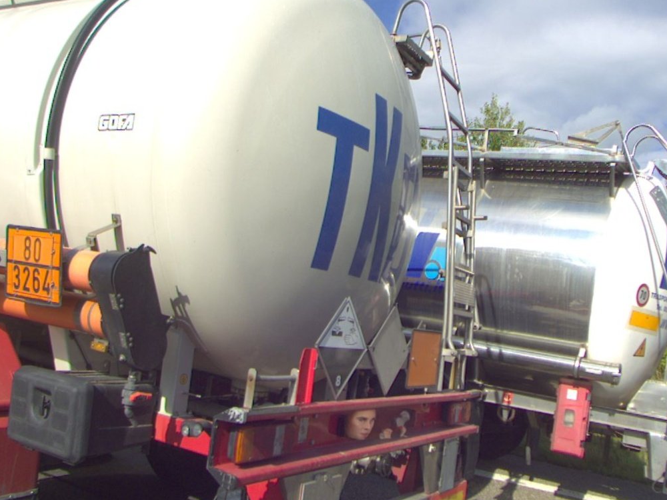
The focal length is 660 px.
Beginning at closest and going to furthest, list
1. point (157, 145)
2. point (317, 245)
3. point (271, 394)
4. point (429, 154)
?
point (157, 145)
point (317, 245)
point (271, 394)
point (429, 154)

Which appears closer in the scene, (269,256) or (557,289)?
(269,256)

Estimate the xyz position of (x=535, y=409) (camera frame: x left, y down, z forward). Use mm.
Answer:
(-1910, 1445, 6073)

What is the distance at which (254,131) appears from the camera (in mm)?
2718

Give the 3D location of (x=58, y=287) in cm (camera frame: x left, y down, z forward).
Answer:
(116, 15, 280)

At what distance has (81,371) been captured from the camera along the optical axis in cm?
326

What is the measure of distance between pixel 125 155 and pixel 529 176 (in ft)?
15.4

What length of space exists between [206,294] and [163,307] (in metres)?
0.23

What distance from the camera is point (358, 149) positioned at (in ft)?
9.99

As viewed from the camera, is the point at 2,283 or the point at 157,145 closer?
the point at 157,145

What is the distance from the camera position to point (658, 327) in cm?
575

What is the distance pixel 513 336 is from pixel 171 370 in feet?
13.2

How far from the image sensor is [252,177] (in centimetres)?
272

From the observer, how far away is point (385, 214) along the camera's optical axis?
3238 millimetres

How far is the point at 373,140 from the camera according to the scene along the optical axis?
311 cm

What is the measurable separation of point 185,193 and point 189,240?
0.61 ft

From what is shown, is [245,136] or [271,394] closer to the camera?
[245,136]

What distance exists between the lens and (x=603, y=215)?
576cm

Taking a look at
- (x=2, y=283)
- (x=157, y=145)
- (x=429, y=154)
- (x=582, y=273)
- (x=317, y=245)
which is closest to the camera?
(x=157, y=145)

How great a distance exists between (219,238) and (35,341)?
90.2 inches

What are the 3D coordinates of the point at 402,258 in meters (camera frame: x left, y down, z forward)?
(-0.37, 0.04, 3.51)

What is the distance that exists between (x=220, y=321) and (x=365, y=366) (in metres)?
0.67

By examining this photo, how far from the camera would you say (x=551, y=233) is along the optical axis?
5.85 metres
